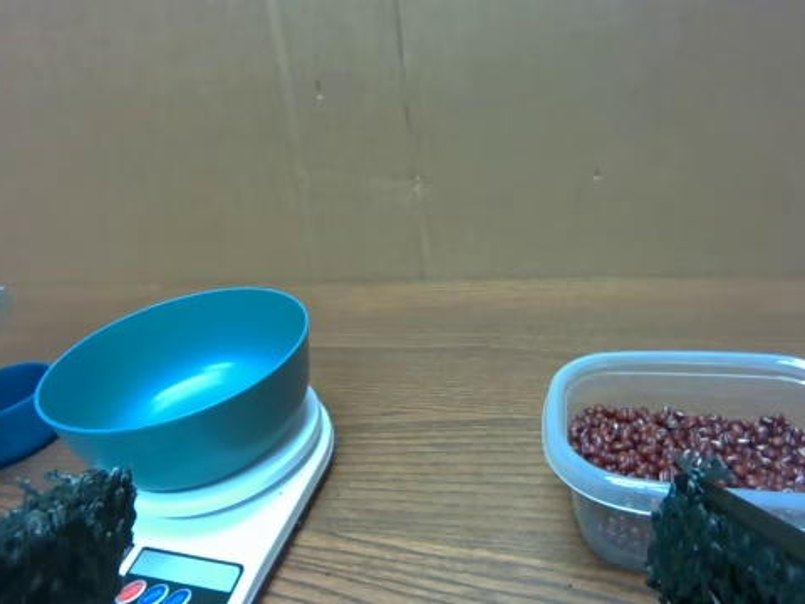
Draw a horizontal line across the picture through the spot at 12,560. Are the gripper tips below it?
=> No.
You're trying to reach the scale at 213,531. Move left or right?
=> From what I can see, left.
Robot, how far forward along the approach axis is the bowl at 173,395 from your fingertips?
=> 26.5 centimetres or so.
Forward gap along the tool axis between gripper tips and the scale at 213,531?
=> Around 15.3 centimetres to go.
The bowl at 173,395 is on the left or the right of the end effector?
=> I'd say left.
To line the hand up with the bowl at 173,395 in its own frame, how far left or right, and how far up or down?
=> Move the gripper 17.2 centimetres left and 16.1 centimetres down.
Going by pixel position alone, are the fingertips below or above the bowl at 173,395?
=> The fingertips appear below the bowl at 173,395 in the photo.
